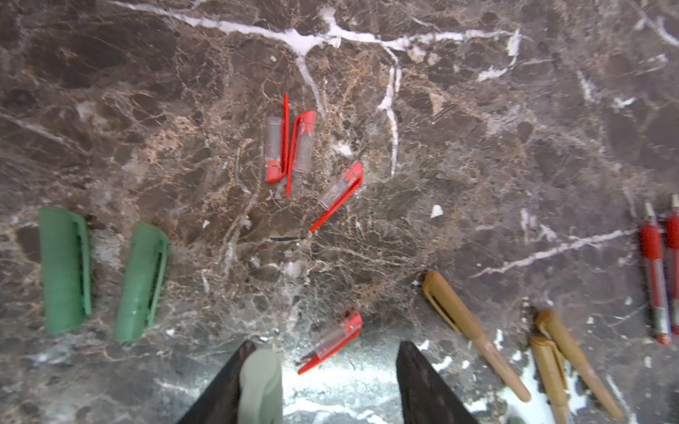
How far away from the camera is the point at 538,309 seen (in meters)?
0.225

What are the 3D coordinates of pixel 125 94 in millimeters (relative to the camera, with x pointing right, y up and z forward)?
(-117, 60, 132)

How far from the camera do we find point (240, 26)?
0.149m

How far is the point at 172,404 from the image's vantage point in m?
0.144

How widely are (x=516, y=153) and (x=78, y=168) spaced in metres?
0.295

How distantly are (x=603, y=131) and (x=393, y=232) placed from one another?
0.225 meters

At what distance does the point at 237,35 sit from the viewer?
0.487 feet

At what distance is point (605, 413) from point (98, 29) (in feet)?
1.586

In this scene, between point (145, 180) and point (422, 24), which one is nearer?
point (145, 180)

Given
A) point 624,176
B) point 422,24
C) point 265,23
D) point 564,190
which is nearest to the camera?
point 265,23

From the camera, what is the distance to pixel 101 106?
129 mm

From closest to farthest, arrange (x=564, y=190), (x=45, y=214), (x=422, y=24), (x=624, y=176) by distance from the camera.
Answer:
(x=45, y=214)
(x=422, y=24)
(x=564, y=190)
(x=624, y=176)

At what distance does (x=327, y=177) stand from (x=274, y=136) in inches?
1.62

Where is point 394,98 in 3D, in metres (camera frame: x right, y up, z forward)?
(0.038, 0.075, 0.180)

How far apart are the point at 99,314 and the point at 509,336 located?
0.941 ft

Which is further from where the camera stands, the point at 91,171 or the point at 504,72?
the point at 504,72

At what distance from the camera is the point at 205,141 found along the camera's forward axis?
5.71 inches

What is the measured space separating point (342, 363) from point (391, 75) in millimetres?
189

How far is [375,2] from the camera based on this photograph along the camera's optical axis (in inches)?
6.84

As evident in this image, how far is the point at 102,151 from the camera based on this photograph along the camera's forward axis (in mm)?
130

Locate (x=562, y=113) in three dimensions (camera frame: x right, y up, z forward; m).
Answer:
(0.191, 0.080, 0.226)

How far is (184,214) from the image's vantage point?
143mm

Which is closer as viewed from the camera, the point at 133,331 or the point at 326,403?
the point at 133,331
